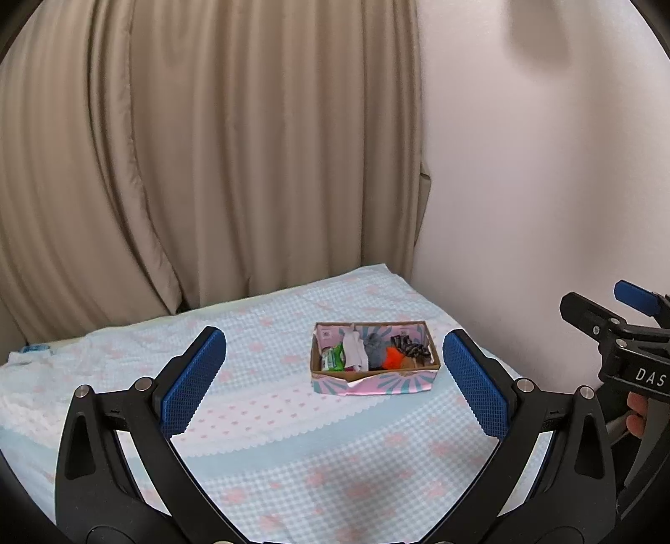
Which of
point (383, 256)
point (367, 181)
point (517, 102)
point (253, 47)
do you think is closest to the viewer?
point (517, 102)

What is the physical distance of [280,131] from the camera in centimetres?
76.9

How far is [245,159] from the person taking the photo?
76.9 centimetres

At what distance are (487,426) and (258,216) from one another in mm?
899

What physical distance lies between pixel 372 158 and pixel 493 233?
21.90 inches

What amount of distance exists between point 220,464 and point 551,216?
3.482 ft

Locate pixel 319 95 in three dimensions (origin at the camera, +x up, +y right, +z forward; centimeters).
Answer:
(59.0, -5.3, 72.2)

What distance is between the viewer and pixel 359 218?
41.35 inches

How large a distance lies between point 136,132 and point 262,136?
437 mm

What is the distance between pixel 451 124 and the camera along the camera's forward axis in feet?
2.518

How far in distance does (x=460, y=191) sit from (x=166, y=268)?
109.3 cm

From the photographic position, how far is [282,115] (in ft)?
2.428

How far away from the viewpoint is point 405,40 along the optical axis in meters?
0.706

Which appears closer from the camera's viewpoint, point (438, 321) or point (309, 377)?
point (309, 377)

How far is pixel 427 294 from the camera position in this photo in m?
1.146

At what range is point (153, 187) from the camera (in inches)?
26.70

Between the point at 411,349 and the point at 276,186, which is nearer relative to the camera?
the point at 411,349

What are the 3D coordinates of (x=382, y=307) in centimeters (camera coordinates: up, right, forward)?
(-12.7, 16.8, 90.1)

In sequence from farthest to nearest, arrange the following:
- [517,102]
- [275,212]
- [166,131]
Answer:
[275,212]
[166,131]
[517,102]

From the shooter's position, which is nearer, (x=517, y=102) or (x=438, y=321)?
(x=517, y=102)

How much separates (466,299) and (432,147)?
62.0 cm

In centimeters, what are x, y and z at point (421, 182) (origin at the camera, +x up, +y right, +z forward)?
(36.4, 35.4, 97.8)

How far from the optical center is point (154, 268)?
732 mm
